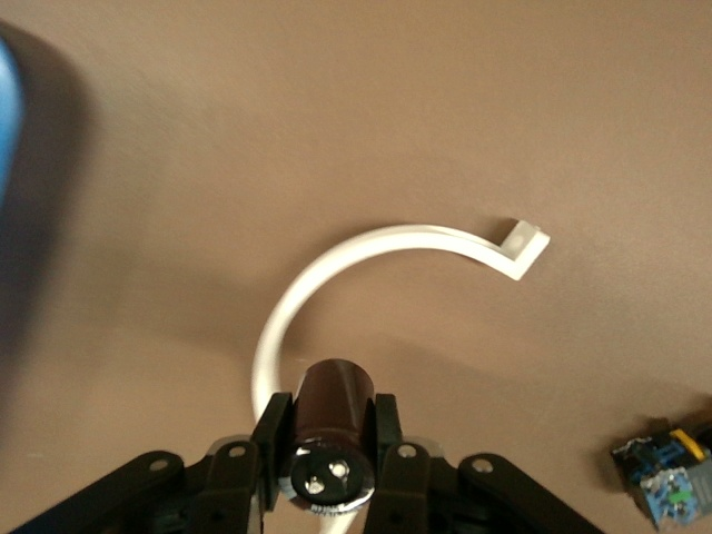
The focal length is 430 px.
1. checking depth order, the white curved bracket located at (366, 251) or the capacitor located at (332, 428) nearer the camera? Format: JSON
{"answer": "capacitor"}
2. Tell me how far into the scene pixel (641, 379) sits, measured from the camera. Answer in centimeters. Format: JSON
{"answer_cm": 23.6}
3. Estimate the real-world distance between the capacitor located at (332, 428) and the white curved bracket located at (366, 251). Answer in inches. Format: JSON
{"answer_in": 3.5}
